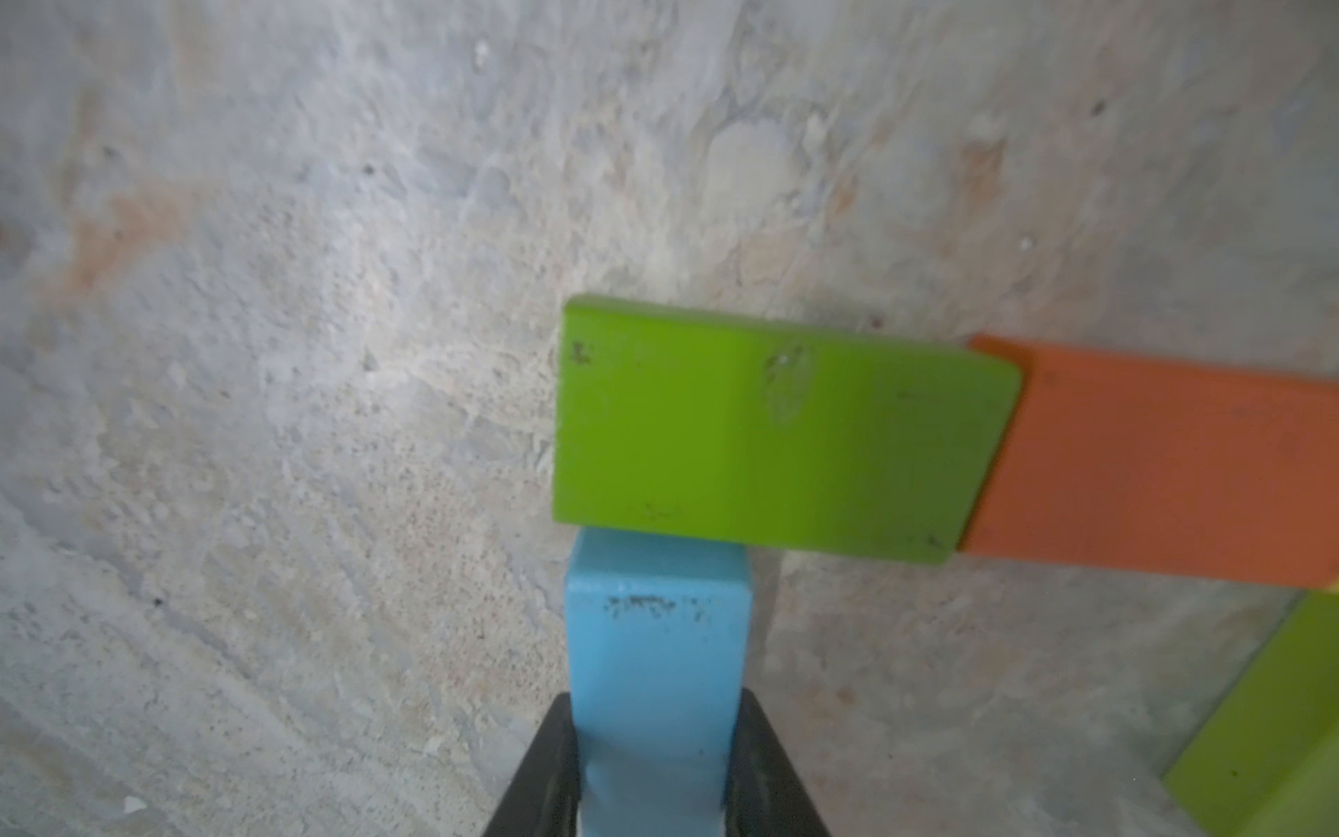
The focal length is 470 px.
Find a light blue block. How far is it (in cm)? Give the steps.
Position in the image: (657, 591)
Opposite edges: (571, 682), (741, 682)
Size in the image = 741 - 571 = 170 px
Real size ≈ 2.8 cm
Depth = focal length · real size / size in the image = 470 · 2.8 / 170 = 7.7 cm
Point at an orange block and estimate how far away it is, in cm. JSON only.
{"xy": [1164, 466], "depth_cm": 6.7}
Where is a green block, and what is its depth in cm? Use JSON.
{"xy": [746, 431], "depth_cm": 6.4}
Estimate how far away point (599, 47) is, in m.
0.064
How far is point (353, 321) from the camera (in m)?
0.076
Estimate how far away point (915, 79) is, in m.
0.065
